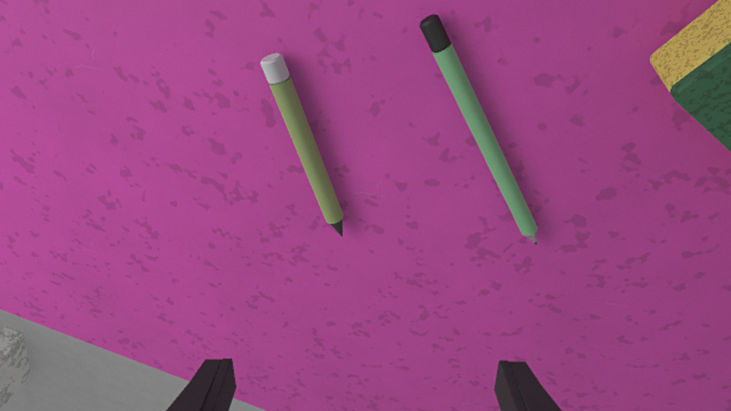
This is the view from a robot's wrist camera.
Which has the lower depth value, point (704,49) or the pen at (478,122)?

point (704,49)

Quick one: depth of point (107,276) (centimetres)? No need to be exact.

about 37 centimetres

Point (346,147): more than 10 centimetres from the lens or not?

yep

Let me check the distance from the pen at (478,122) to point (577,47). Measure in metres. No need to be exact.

about 0.05 metres

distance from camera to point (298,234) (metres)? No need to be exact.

about 0.30 metres

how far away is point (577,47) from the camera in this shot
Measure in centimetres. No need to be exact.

about 19 centimetres

